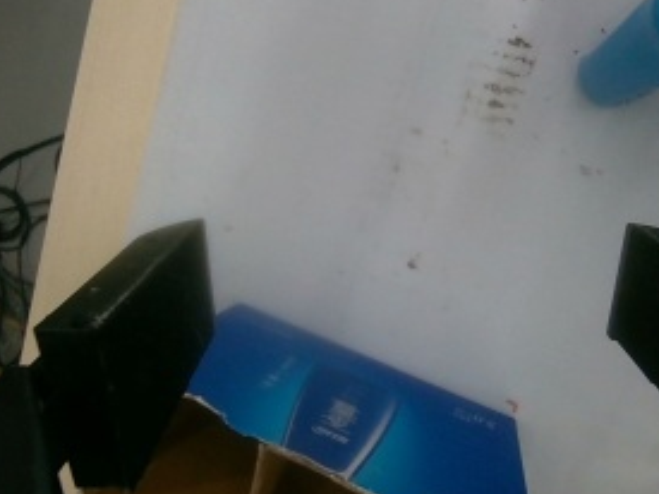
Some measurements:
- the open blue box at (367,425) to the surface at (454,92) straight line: 24 centimetres.
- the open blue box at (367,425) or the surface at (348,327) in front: The open blue box at (367,425).
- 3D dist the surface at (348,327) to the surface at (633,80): 27 centimetres.
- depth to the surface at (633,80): 27 centimetres.
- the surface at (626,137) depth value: 35 centimetres.
